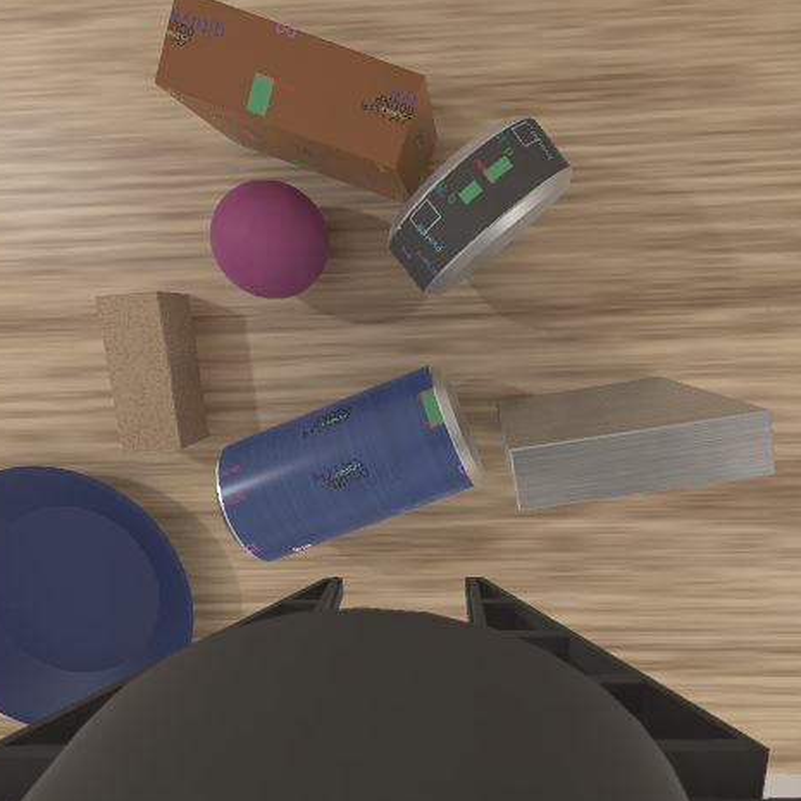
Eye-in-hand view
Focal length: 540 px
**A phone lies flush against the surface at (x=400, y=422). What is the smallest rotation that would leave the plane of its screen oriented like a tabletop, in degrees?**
~26°

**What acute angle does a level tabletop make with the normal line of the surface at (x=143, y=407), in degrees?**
~90°

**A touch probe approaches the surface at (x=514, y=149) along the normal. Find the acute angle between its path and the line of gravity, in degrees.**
~30°

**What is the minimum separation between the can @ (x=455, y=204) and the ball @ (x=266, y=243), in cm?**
~3.4 cm

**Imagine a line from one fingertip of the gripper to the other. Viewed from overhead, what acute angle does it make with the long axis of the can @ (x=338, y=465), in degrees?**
~22°

